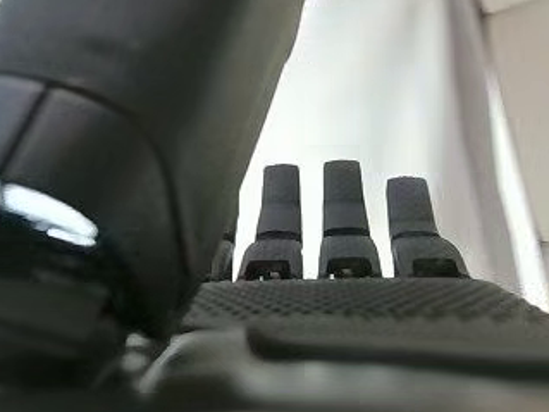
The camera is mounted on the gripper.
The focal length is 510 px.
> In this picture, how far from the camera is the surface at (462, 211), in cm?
About 49.5 centimeters
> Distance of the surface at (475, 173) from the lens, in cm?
About 50.4 centimeters
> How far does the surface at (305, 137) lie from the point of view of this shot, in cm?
About 46.6 centimeters
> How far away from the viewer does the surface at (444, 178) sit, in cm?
About 47.5 centimeters
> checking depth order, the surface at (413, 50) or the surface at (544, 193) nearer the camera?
The surface at (413, 50)
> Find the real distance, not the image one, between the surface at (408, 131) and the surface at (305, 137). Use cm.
About 9.1 centimeters
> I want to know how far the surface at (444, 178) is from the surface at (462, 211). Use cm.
About 4.1 centimeters
